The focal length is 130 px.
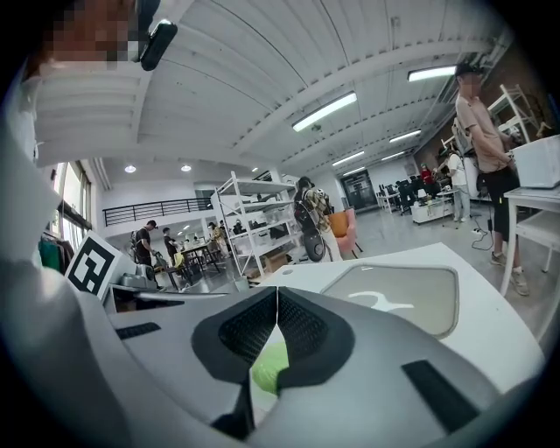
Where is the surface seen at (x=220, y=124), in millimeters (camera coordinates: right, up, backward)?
(-1047, 1715, -1947)

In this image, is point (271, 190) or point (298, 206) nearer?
point (298, 206)

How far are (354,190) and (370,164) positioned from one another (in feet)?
4.433

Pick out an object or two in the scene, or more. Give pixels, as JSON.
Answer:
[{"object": "cabbage", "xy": [269, 368]}, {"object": "tray", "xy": [402, 297]}]

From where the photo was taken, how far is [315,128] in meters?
2.210

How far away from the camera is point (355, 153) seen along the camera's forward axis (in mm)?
3984

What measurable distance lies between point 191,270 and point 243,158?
11.128ft

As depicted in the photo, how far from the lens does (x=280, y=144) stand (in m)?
3.184

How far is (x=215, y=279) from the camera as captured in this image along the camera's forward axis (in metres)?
2.471

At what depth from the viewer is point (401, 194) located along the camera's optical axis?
3.395 meters

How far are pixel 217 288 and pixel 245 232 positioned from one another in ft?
3.617

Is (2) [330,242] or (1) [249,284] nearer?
(2) [330,242]

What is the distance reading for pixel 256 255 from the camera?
195.2 cm

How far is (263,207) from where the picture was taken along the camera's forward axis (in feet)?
8.901

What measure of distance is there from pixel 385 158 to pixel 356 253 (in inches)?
188.86

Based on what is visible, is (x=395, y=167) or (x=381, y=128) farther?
(x=395, y=167)

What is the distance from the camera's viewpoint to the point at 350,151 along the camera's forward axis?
4.452 meters

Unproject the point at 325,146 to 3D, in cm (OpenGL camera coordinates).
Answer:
(141.2, 224.1, -358.4)
